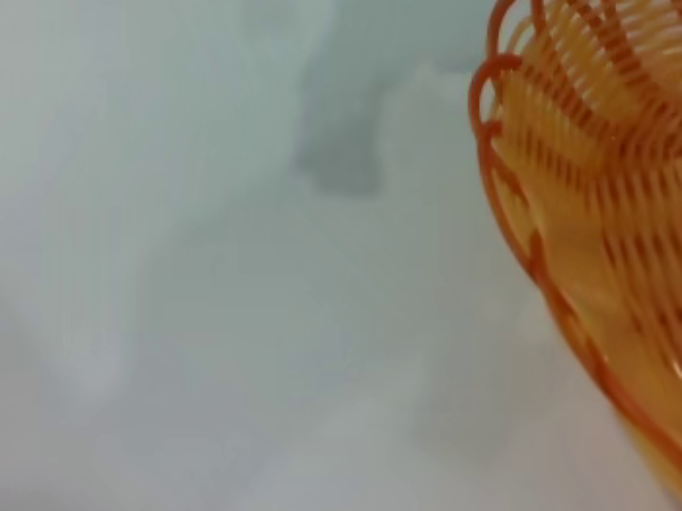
### How far away from the viewer does point [649, 367] sit? Measure in cm. Number only.
25.6

### depth from camera for point [593, 36]
Measure in cm. Number only.
30.7

### I need to know which is nearer the camera, point [517, 316] or point [61, 162].
point [517, 316]

### How far into the scene is point [18, 106], counting from the camera? Measure in cm. Number only.
39.3

